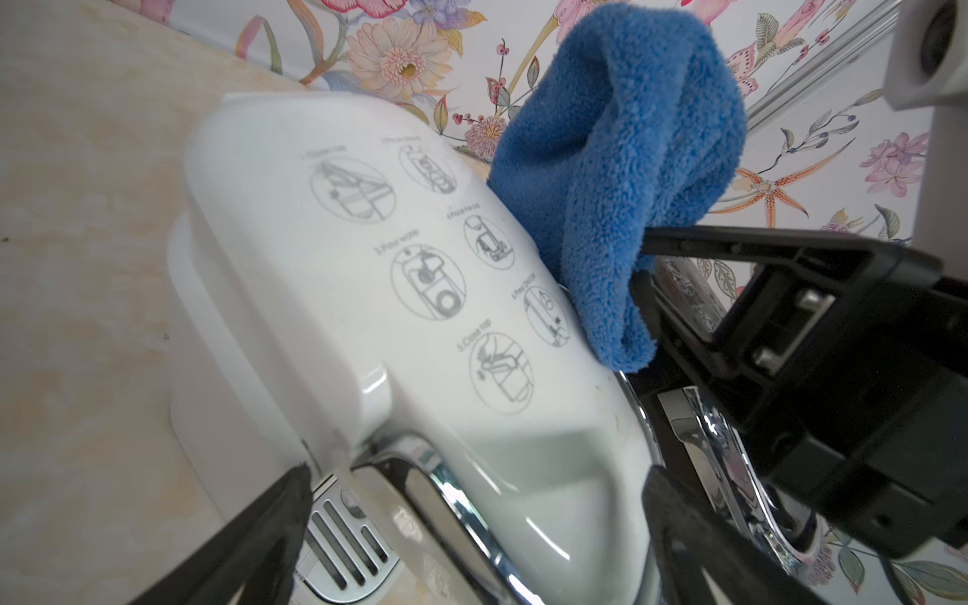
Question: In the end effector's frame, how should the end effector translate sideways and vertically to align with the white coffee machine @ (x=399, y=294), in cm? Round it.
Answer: left 2 cm and up 5 cm

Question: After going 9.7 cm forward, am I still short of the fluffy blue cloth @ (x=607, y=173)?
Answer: no

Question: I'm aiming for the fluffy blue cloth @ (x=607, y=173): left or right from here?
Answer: right

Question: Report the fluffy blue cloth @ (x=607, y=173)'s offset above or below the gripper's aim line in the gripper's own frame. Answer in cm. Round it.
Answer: up 7 cm

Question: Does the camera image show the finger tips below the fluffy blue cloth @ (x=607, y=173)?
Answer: yes

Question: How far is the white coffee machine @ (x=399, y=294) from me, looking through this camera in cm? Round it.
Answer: 9 cm

